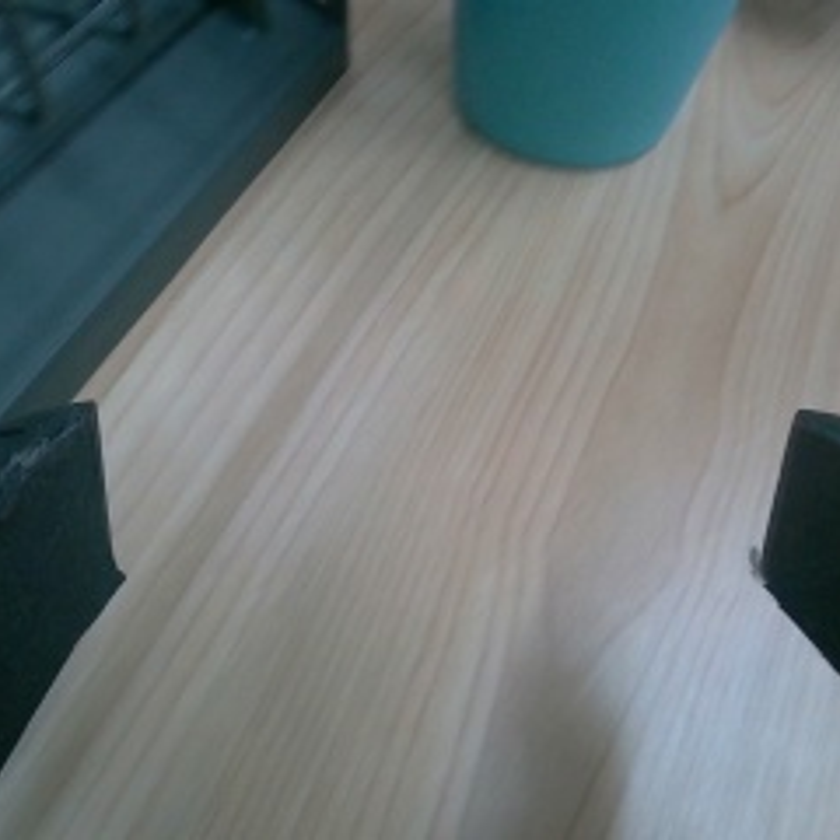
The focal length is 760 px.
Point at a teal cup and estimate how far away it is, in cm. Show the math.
Location: (586, 71)
Edges: (456, 84), (691, 84)
Size in the image = 691 - 456 = 235 px
True size ~ 5.5 cm
Distance from the camera = focal length * true size / size in the image = 760 * 5.5 / 235 = 17.8 cm
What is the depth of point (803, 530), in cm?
8.7
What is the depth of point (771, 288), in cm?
17.3
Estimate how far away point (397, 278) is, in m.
0.172
